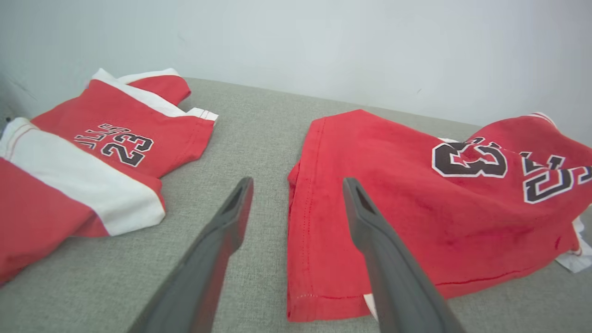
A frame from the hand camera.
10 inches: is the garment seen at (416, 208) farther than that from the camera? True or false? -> false
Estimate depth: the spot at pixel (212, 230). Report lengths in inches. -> 2.9 inches
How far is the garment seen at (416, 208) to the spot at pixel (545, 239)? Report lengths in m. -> 0.125 metres
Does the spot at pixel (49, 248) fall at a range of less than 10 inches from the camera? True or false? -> true
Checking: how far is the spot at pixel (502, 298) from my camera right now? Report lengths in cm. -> 17.5 centimetres
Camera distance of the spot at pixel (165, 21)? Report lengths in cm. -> 45.9 centimetres
